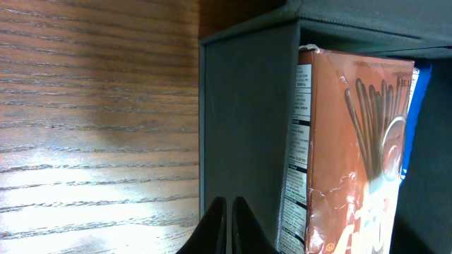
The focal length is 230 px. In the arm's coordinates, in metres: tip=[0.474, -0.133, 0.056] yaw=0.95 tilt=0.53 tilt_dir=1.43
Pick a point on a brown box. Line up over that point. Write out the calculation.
Brown box: at (350, 101)
Going straight down, the gripper lands at: (181, 158)
Error right in the image ≈ 0.037 m
Error up in the image ≈ 0.046 m
Image right, in the arm's axes = (cos(yaw), sin(yaw)) = (cos(0.95), sin(0.95)) = (0.582, 0.813)
Image up, in the arm's axes = (-sin(yaw), cos(yaw)) = (-0.813, 0.582)
Move = error right × image right + error up × image up = 0.037 × (0.582, 0.813) + 0.046 × (-0.813, 0.582) = (-0.016, 0.057) m
Goal = tip + move = (0.474, -0.133) + (-0.016, 0.057) = (0.458, -0.076) m
Distance to move = √((-0.016)² + 0.057²) = 0.059 m
Lined up already (within 0.02 m)? 0.059 ≥ 0.02, so no
